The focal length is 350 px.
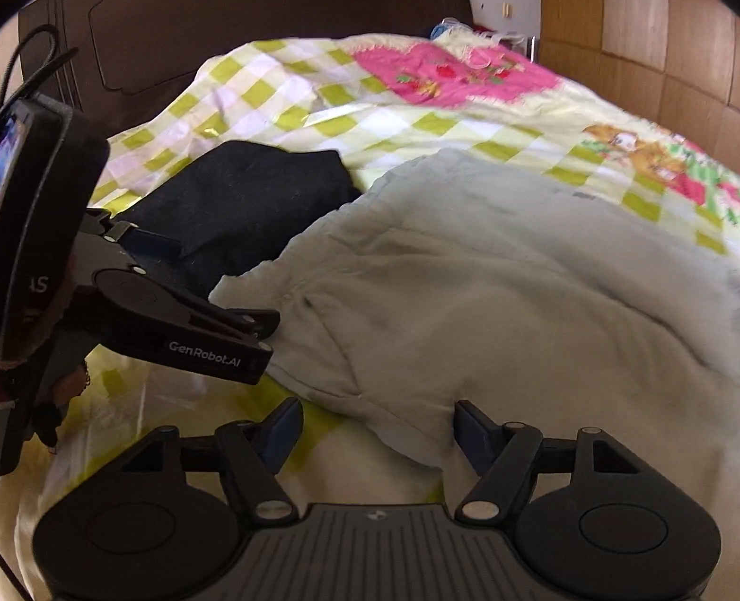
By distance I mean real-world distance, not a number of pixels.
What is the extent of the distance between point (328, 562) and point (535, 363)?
16.0 cm

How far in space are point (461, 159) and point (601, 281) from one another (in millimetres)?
234

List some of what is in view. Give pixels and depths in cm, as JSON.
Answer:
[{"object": "dark navy garment", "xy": [241, 204], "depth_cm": 31.4}, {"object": "bed", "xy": [467, 131], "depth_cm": 49.3}]

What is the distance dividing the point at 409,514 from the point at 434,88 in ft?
2.78

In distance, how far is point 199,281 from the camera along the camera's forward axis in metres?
0.24

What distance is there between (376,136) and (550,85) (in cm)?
82.9

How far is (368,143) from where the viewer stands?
0.48 m

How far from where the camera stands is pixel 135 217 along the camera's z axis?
296mm

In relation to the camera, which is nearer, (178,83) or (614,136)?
(614,136)

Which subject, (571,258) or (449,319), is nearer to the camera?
(449,319)

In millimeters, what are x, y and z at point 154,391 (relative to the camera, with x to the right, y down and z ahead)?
(-134, 54, 185)

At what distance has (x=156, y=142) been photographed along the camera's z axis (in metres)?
0.53

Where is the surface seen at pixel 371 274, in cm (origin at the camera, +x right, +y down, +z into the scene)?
(0.1, -1.8, 24.1)

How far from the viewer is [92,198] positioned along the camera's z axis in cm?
41.4

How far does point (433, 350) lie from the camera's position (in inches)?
7.29

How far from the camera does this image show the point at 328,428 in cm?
16.2

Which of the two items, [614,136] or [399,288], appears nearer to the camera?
[399,288]

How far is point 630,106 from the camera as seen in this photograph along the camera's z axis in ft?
4.75
